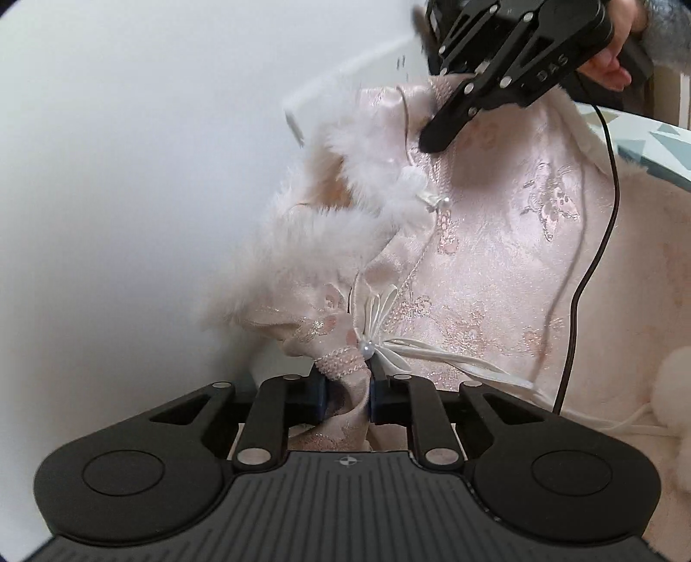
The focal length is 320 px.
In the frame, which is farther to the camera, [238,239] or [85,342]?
[238,239]

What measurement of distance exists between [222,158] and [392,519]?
0.924 feet

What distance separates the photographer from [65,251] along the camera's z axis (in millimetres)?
169

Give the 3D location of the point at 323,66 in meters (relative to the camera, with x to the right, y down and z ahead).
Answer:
(-0.024, -0.251, 0.301)

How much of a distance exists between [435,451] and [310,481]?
0.089 feet

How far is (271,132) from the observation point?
280 millimetres

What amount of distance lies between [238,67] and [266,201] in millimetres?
134

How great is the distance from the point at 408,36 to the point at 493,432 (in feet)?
1.784

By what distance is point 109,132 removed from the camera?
0.566 feet

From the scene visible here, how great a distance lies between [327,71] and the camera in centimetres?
30.6

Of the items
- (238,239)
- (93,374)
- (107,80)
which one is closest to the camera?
(107,80)

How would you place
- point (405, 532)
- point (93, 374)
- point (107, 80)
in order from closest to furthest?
1. point (405, 532)
2. point (107, 80)
3. point (93, 374)

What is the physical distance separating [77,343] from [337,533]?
251 millimetres

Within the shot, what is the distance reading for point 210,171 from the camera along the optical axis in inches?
9.73

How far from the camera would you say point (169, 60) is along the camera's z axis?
0.608 feet

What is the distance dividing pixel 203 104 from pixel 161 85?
0.140ft

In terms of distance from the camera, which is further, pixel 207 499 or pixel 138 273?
pixel 138 273

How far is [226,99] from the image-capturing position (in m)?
0.236

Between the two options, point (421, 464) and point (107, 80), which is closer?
point (421, 464)

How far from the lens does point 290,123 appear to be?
293 millimetres

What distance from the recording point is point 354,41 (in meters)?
0.320

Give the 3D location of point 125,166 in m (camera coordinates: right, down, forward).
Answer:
(-0.164, -0.093, 0.191)

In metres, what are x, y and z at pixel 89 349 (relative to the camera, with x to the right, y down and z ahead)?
(-0.200, 0.045, 0.195)
